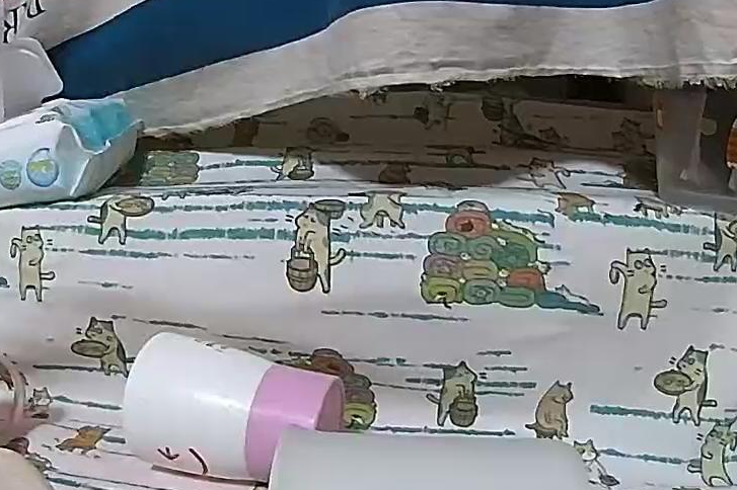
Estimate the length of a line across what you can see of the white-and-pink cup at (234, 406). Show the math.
Physical span ≈ 7.0 cm
Opposite edges: (216, 477), (248, 352)
Span in pixels = √((248 − 216)² + (477 − 352)²) = 129 px
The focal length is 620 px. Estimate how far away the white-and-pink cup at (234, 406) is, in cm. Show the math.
Depth = focal length × physical span / span in pixels = 620 × 7.0 / 129 = 33.6 cm
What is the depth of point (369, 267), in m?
0.37
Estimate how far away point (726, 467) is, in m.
0.38
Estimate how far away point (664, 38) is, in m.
0.32
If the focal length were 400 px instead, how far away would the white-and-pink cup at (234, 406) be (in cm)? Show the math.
Depth = focal length × physical span / span in pixels = 400 × 7.0 / 129 = 21.7 cm
